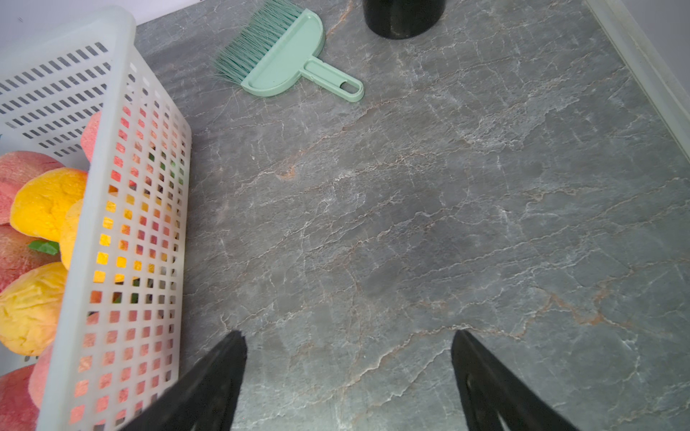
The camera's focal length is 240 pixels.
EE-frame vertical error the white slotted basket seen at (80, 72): 9 centimetres up
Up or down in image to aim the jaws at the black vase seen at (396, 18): Up
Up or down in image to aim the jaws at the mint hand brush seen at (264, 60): Up
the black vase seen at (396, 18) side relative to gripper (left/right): Right
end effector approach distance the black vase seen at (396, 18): 24 centimetres
